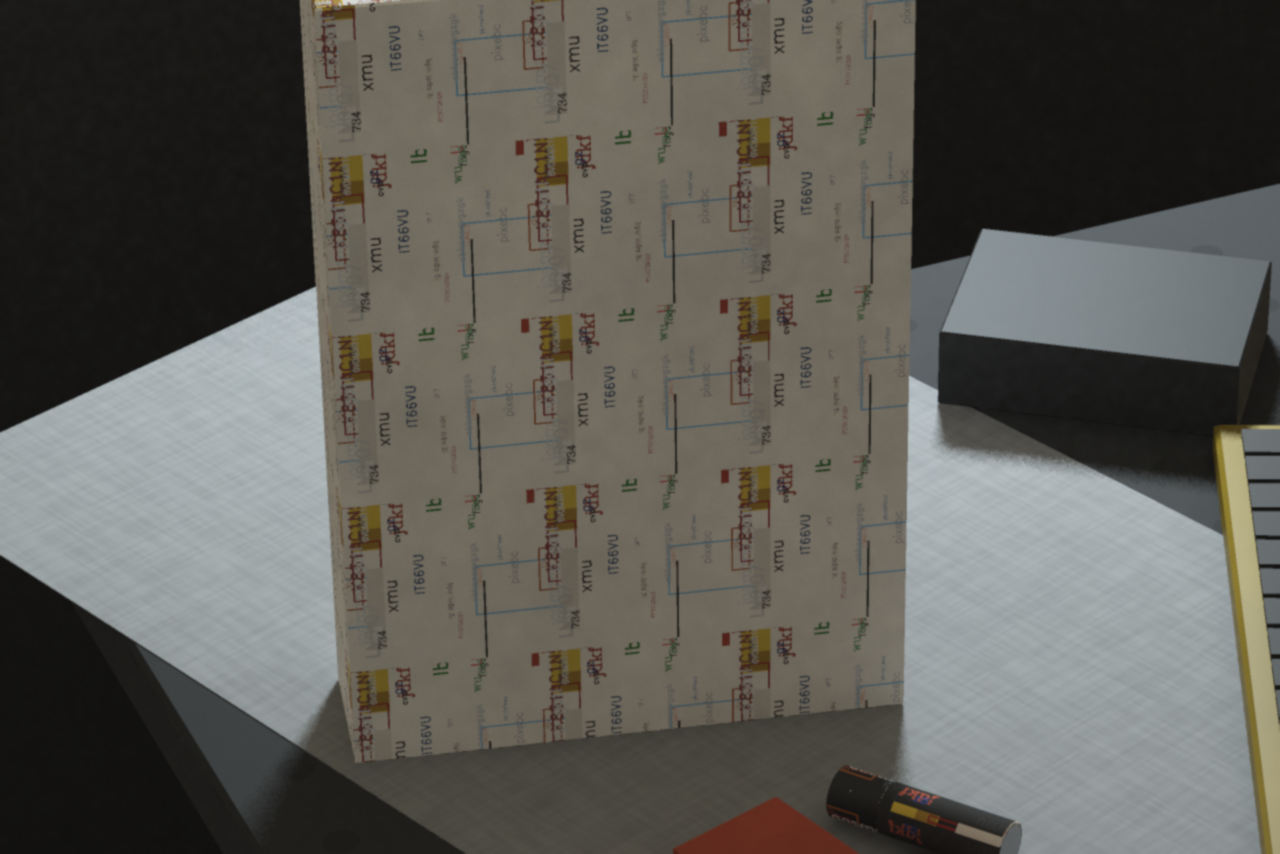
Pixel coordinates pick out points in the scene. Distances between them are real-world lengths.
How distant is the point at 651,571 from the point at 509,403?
8.6 centimetres

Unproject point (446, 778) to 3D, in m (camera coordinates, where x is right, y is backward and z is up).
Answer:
(-0.066, -1.686, -0.120)

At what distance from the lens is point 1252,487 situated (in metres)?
1.806

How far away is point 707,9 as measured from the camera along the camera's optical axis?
156.4cm

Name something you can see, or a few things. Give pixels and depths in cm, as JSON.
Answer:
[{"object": "box", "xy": [1104, 332], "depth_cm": 187.1}]

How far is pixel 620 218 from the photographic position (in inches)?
62.94

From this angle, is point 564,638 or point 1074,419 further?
point 1074,419

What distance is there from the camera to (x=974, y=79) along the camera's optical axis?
2349 millimetres

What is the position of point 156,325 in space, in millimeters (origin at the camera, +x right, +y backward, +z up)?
(-219, -2231, 46)

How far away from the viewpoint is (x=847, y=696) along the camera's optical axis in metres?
1.713

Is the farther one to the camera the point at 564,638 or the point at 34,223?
the point at 34,223

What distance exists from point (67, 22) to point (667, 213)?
0.604m

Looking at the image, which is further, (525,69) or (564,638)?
(564,638)

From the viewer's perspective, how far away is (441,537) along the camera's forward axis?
1.651m

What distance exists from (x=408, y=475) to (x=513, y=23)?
6.65 inches

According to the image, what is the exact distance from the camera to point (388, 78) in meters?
1.558

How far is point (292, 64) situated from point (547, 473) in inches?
23.19

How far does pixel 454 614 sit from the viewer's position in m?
1.668
